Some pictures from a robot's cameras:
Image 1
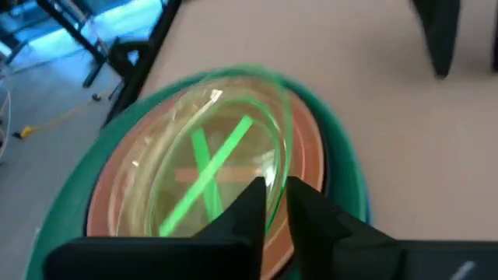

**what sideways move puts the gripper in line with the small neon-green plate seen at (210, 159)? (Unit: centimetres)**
left 4.2

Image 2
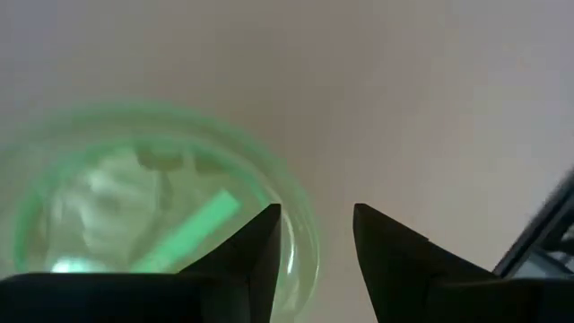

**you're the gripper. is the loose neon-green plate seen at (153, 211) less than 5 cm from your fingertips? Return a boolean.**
False

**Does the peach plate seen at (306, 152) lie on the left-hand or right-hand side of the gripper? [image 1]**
right

